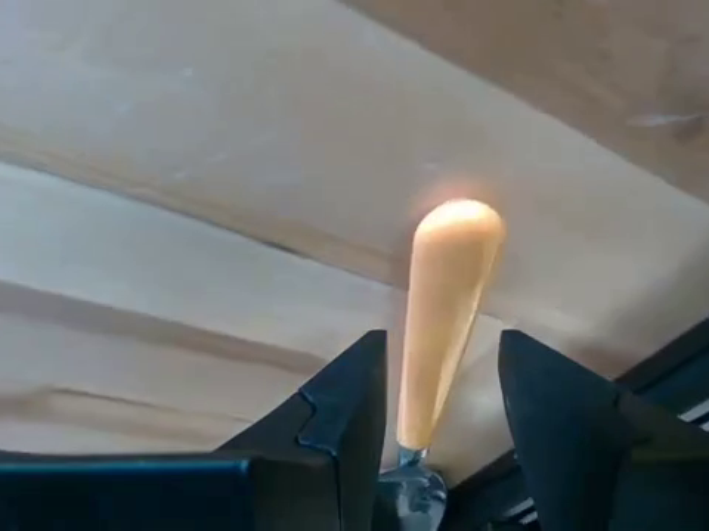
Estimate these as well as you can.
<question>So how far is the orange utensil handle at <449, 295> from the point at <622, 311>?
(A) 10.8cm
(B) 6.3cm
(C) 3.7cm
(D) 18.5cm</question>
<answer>(B)</answer>
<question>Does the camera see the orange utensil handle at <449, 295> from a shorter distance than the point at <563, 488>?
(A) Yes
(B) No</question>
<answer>(B)</answer>
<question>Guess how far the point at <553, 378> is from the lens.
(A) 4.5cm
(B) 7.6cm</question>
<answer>(B)</answer>
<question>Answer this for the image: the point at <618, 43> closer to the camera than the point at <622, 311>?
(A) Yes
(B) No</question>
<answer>(A)</answer>
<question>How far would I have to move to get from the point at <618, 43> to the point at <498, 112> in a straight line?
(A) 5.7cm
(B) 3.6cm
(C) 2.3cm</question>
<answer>(C)</answer>
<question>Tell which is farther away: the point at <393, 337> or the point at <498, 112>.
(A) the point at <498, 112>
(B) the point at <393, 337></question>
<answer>(B)</answer>
